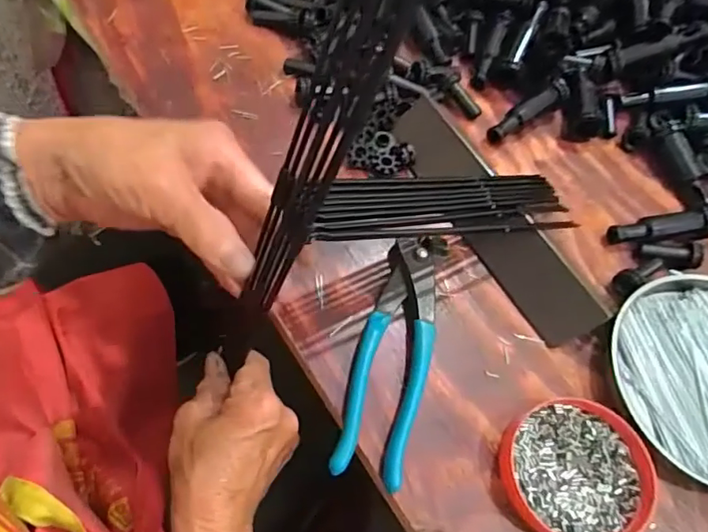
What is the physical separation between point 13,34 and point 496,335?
2.390 feet

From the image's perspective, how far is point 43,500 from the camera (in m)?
0.294

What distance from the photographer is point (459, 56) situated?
0.475 meters

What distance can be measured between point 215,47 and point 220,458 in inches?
12.37

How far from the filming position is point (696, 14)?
49.7cm

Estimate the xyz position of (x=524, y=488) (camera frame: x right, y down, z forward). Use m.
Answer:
(0.094, 0.128, 0.319)

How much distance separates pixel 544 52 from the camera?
44.9cm

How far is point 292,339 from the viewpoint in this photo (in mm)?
334

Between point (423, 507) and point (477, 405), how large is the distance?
0.233 ft

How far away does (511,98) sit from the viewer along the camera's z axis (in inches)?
18.36

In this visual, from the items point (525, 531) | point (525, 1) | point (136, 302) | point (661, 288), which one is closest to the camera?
point (525, 531)

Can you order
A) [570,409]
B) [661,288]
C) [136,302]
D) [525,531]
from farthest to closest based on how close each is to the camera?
[136,302] → [661,288] → [570,409] → [525,531]

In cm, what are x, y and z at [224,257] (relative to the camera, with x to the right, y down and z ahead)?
(-6.7, -0.3, 27.1)

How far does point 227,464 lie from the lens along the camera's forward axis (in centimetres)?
29.2

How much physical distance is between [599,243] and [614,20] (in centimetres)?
20.3

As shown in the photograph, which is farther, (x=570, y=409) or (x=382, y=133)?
(x=382, y=133)

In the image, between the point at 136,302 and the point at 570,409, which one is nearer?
the point at 570,409

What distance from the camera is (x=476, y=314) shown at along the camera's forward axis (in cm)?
37.2

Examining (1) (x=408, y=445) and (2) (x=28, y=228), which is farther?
(1) (x=408, y=445)

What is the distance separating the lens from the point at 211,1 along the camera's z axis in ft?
1.499

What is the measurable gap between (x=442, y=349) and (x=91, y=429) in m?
0.329

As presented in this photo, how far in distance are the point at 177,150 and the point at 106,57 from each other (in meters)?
0.205

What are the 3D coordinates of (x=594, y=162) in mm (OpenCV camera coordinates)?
(172, -73, 451)
